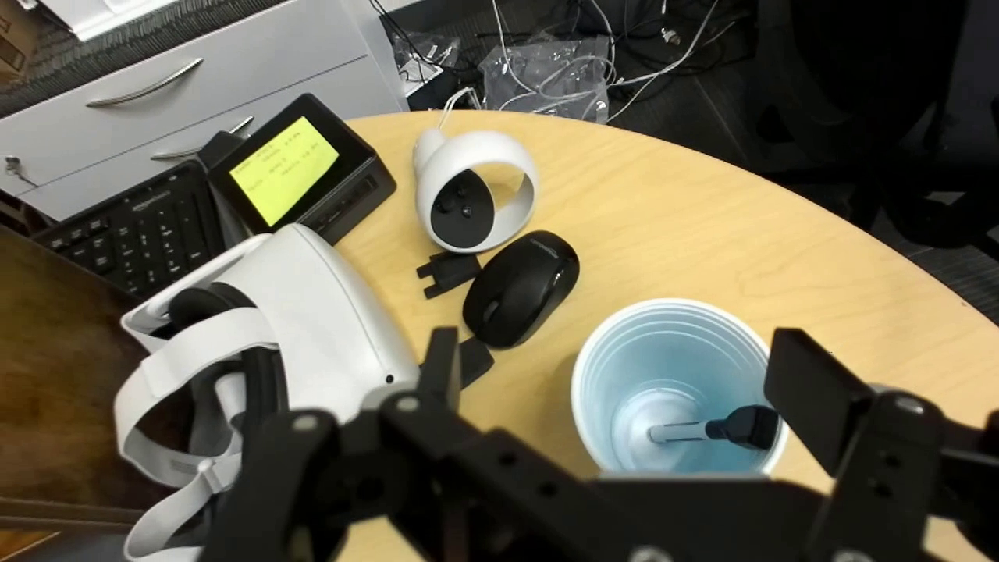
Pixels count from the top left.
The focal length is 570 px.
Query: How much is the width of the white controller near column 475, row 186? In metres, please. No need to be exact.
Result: 0.09 m.
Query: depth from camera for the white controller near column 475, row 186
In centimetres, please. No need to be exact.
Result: 45 cm.
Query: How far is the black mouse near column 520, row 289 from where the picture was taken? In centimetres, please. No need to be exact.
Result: 40 cm.
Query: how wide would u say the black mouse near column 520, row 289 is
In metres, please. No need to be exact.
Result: 0.06 m.
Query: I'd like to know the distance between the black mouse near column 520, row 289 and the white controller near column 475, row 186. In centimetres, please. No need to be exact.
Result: 10 cm.
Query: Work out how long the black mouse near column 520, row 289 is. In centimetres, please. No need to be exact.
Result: 9 cm.
